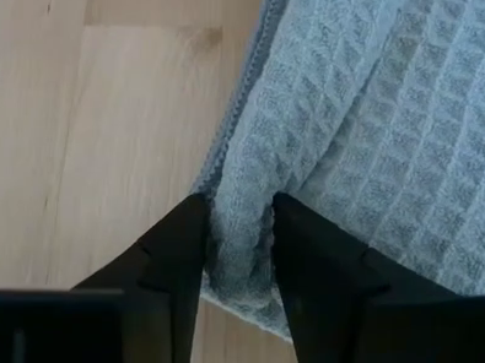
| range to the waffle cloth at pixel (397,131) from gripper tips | 0.047 meters |
